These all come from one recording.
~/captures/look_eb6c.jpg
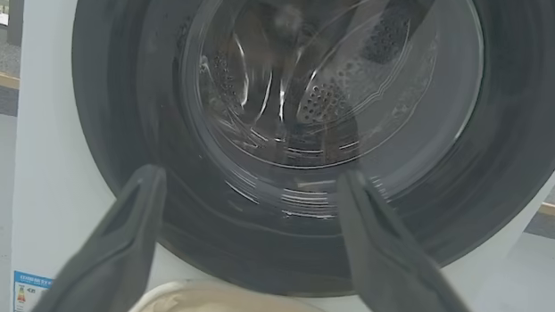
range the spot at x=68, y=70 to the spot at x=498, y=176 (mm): 443
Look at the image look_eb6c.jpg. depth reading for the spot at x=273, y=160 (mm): 525
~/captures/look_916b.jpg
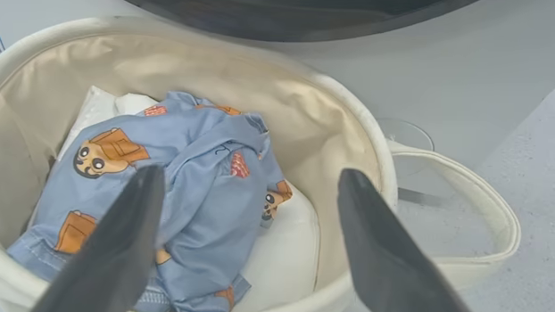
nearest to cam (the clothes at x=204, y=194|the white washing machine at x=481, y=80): clothes
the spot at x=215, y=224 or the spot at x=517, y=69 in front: spot at x=215, y=224
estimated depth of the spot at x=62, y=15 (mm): 395
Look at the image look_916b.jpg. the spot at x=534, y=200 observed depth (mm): 588
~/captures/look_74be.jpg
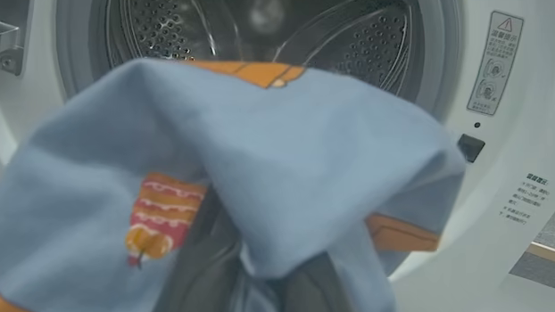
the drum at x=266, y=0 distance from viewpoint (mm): 623
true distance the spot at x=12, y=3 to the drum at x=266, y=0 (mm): 368
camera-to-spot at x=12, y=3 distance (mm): 324
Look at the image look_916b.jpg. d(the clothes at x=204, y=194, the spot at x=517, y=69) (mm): 274
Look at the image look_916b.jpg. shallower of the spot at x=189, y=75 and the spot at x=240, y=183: spot at x=240, y=183
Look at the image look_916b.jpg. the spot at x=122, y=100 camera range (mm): 418
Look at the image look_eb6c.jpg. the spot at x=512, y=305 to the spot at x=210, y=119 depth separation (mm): 575
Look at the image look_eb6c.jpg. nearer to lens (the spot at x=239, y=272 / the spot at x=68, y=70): spot at x=68, y=70
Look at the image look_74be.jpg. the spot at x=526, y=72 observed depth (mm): 349
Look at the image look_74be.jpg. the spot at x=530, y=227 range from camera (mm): 403
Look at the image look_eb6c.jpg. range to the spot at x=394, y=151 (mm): 514
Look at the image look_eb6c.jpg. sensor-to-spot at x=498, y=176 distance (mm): 464
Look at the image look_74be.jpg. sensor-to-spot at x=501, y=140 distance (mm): 379
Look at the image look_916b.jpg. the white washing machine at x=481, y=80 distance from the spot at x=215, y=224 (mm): 255
